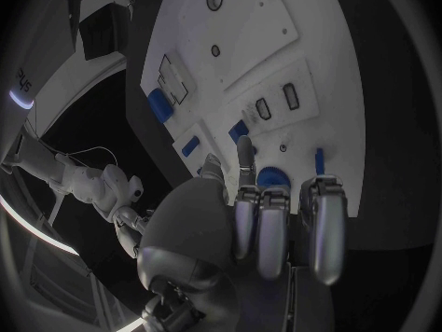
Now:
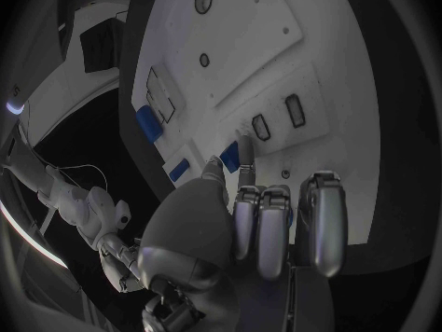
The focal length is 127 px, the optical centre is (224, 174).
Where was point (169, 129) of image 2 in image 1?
[180, 110]
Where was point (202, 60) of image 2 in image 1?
[213, 50]
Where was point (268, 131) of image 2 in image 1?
[269, 112]
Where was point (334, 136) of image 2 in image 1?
[324, 118]
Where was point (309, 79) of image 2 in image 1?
[302, 72]
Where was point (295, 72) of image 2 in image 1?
[291, 65]
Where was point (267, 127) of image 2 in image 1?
[268, 108]
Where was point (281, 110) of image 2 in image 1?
[279, 95]
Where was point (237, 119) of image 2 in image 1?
[243, 102]
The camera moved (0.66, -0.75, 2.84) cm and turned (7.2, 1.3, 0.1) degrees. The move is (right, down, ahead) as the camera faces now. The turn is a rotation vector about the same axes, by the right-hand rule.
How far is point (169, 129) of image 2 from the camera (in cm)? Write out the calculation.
Match in image 1: (180, 110)
Lens distortion: too large to triangulate
Depth by eye: about 21.9 cm
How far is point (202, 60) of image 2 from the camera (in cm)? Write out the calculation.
Match in image 1: (213, 50)
Lens distortion: too large to triangulate
Depth by eye: about 11.2 cm
